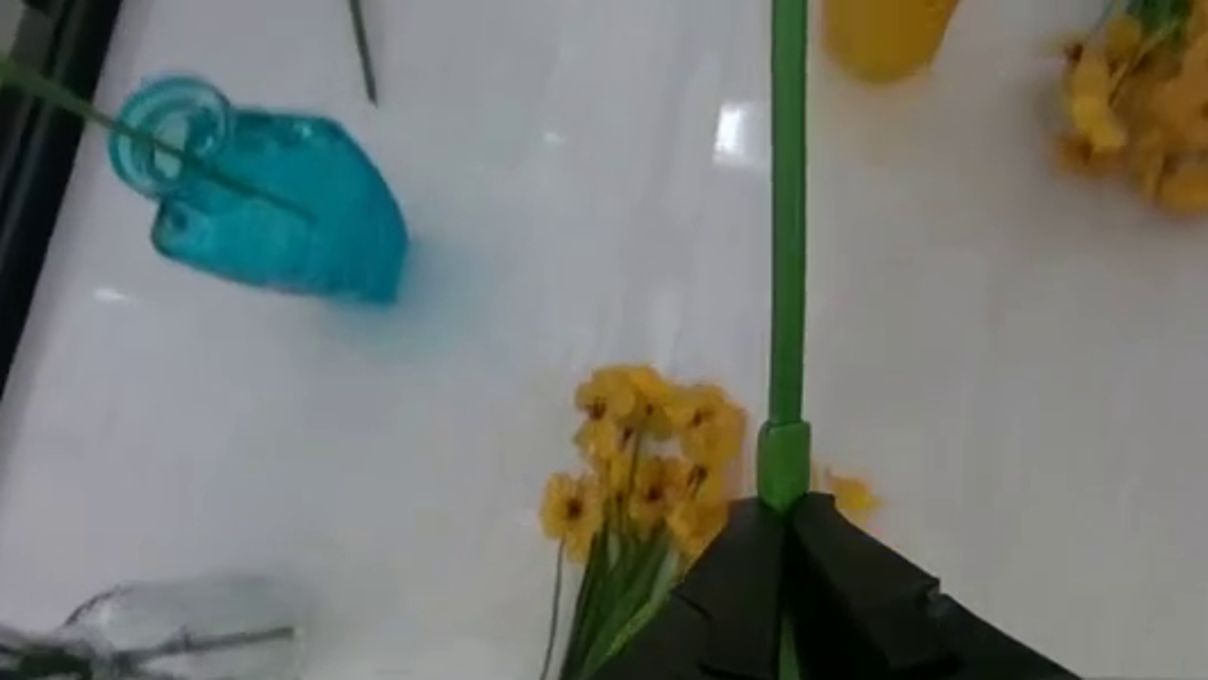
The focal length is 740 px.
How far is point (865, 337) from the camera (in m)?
0.349
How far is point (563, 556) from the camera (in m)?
0.345
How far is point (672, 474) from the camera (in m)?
0.314
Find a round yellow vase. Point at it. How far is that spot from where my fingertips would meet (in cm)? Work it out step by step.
Where the fingertips would meet: at (777, 546), depth ≈ 11.0 cm
Round yellow vase: at (892, 55), depth ≈ 34.4 cm
Forward = object depth - fingertip depth = 34.4 - 11.0 = 23.4 cm
Right of the fingertips ≈ 7.6 cm
Down from the fingertips ≈ -18.9 cm
Straight-line distance = sqrt(forward^2 + right^2 + down^2) = sqrt(23.4^2 + 7.6^2 + (-18.9)^2) = 31.0 cm
